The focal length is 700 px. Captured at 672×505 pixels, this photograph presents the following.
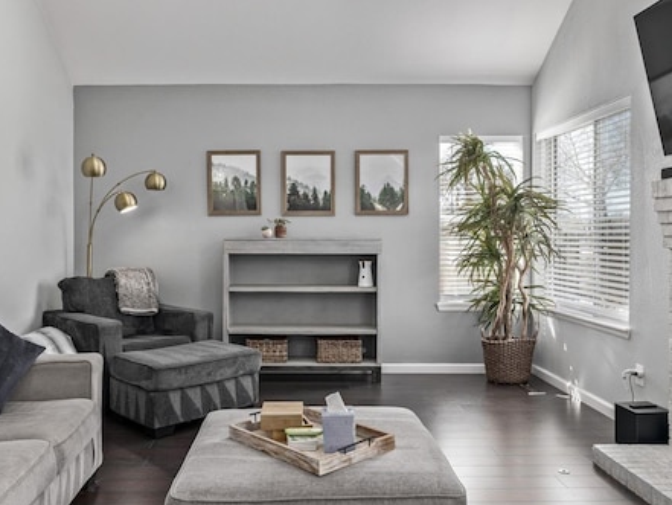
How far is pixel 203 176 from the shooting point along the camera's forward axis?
5980 mm

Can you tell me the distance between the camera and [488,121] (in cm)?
613

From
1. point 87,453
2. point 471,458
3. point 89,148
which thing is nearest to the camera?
point 87,453

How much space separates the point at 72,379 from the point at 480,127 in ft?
13.7

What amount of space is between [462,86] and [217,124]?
2144mm

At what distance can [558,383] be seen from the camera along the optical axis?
5.50 meters

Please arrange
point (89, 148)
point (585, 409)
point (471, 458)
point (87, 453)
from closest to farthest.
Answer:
point (87, 453), point (471, 458), point (585, 409), point (89, 148)

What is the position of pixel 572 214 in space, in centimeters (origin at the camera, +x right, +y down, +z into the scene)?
(176, -29, 538)

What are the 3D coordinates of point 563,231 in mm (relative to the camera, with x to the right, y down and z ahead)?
(1738, -166, 5526)

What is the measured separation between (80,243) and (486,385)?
3.57 m

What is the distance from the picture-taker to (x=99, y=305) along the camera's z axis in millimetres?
5028

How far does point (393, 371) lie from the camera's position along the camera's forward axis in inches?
239

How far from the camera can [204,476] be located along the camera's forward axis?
2.26m

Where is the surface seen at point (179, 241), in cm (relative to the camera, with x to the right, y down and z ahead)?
(-136, -9, 598)

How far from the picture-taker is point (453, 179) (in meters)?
5.53

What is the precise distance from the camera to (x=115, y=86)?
5.91 metres

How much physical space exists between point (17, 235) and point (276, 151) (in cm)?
233

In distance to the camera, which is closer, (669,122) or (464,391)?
(669,122)

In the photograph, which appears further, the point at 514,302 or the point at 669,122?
the point at 514,302

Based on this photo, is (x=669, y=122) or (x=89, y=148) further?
(x=89, y=148)

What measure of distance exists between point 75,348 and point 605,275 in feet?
11.6

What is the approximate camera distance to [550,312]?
18.5ft

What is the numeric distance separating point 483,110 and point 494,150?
0.35 m
